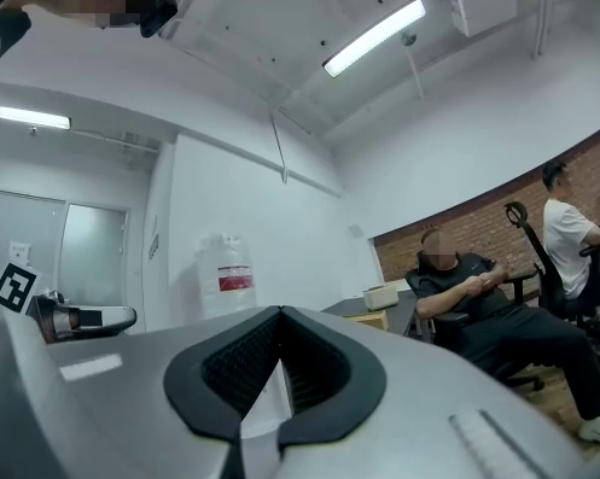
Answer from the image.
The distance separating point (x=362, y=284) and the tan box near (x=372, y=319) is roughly one hundred seventy-four centimetres.
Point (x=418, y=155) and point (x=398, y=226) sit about one hundred one centimetres from each other.
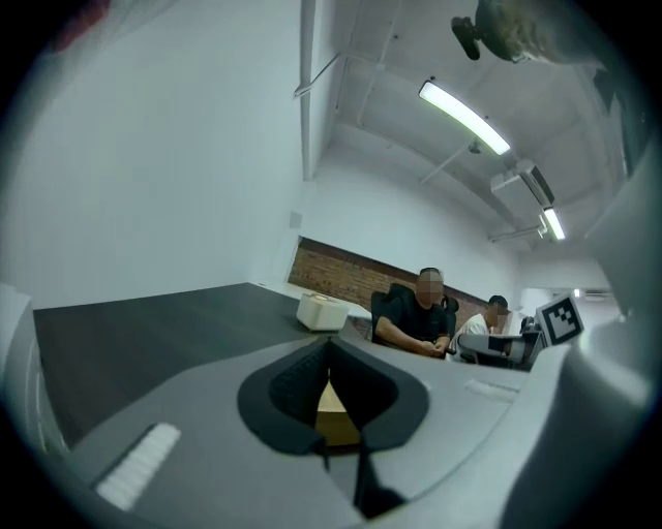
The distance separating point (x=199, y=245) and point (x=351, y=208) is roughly one hundred ninety-six centimetres.
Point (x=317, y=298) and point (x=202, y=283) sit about fifty-two centimetres from each other.
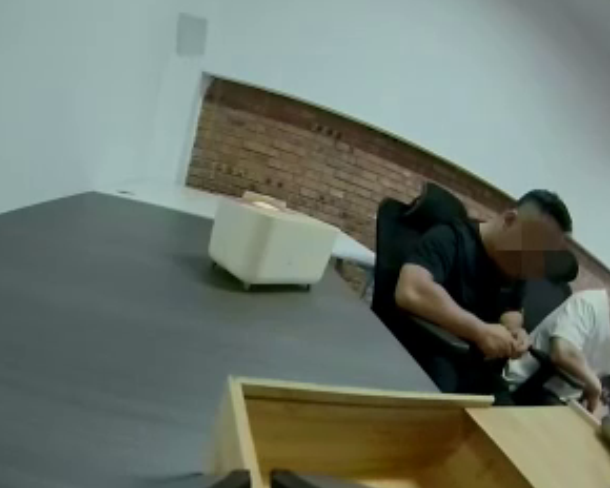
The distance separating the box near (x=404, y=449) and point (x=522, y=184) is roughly two hundred sixty-six centimetres.
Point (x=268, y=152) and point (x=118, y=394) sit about one hundred eighty-nine centimetres from each other.
